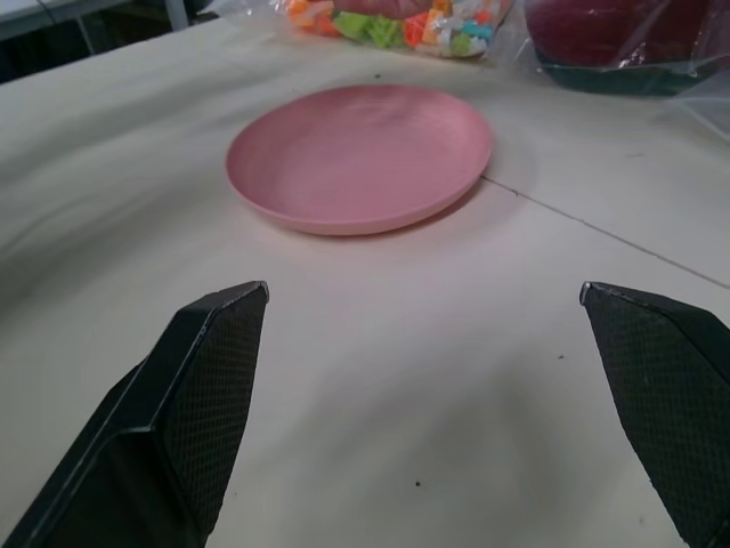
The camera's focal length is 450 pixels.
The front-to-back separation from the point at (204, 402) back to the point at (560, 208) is 242 millimetres.
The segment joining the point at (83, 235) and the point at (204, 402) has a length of 330 millimetres.
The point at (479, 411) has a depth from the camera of 203 millimetres.
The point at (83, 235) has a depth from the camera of 337 millimetres.
